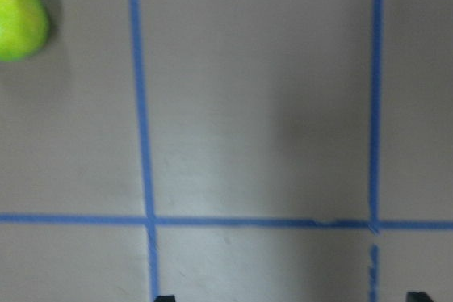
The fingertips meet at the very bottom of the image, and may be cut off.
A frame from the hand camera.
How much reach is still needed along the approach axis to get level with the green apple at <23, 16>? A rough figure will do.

18 centimeters

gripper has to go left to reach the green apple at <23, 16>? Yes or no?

Yes

